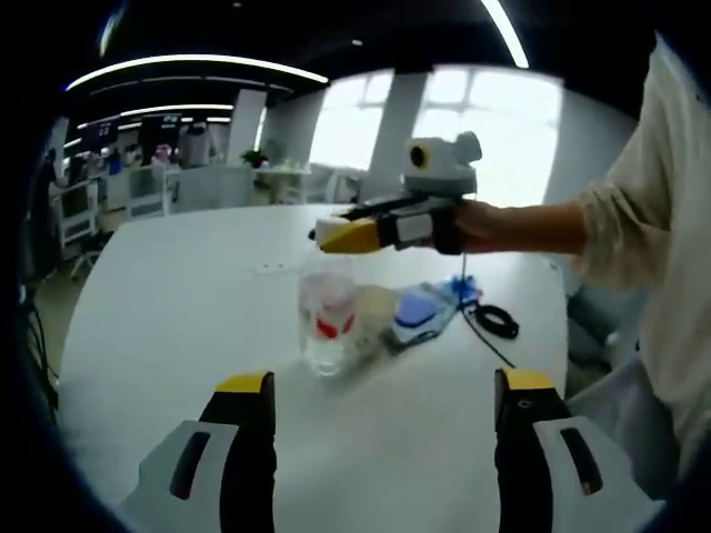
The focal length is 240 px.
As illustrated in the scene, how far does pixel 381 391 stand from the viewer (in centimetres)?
26.3

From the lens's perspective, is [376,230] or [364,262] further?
[364,262]

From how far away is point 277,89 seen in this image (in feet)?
12.425

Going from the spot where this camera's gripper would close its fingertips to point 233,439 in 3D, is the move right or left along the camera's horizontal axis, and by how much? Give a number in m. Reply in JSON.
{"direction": "left", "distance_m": 0.042}

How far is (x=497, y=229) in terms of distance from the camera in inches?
9.66

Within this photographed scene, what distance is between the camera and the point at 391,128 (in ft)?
9.186

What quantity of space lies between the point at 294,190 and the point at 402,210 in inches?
111.18

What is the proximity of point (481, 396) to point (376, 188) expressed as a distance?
319.9 cm

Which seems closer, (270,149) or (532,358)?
(532,358)

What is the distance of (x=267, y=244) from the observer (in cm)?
56.9

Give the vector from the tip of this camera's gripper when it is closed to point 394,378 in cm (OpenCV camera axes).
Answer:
(2.4, 8.5, 16.3)

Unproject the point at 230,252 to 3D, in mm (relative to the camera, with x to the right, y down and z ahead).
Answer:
(-352, -51, 483)

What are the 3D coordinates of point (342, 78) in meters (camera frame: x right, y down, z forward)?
(-0.648, -3.550, 3.159)

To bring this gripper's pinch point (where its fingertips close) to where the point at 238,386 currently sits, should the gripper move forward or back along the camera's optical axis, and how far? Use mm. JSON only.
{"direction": "back", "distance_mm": 44}

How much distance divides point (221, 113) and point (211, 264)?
6139mm

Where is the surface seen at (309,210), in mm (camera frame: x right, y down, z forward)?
(-304, -281, 988)

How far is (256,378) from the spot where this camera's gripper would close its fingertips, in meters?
0.063

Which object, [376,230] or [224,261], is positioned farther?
[224,261]

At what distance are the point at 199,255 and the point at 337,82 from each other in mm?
4495

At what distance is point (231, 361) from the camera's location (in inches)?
9.35

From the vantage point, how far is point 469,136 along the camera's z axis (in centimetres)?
19.7

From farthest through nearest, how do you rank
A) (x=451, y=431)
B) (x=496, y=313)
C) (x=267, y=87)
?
(x=267, y=87) → (x=496, y=313) → (x=451, y=431)

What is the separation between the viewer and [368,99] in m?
2.934

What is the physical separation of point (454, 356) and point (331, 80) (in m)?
4.954

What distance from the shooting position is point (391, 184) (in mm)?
2992

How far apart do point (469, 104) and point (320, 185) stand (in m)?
2.167

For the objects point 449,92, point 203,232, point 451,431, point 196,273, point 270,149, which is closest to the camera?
point 451,431
